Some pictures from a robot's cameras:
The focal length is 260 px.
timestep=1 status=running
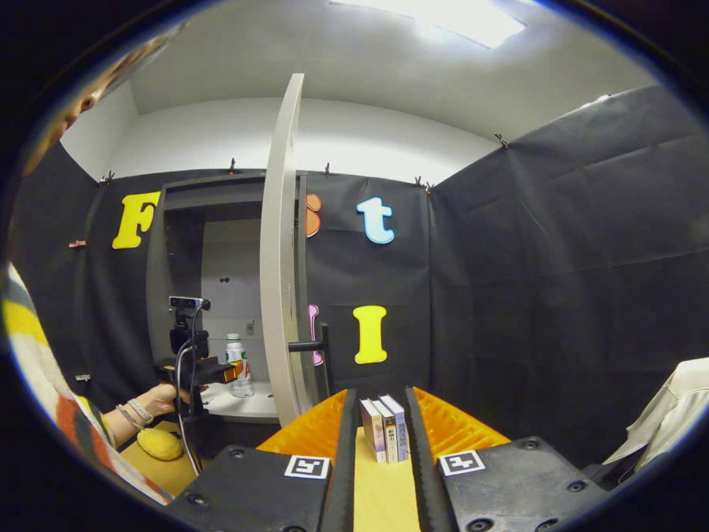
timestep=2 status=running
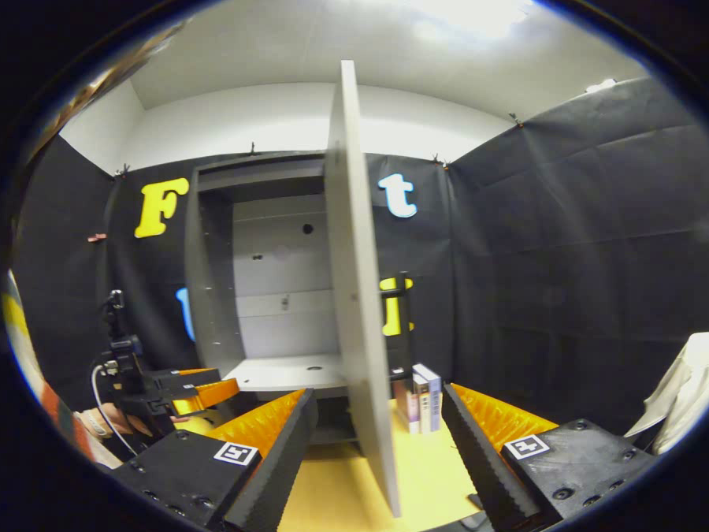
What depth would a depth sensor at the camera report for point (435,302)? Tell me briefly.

The camera is 112 cm from point (435,302).

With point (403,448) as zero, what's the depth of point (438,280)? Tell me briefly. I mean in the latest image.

The gap is 61 cm.

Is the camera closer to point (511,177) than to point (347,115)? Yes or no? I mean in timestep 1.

Yes

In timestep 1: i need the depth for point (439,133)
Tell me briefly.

It's 167 cm away.

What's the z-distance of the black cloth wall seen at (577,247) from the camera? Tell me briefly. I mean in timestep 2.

Looks like 56 cm.

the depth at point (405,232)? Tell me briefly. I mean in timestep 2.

I'd say 114 cm.

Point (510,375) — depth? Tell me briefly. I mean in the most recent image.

78 cm.

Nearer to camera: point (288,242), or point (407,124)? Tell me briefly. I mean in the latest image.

It's point (288,242).

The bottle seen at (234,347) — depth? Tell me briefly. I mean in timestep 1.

Depth: 63 cm.

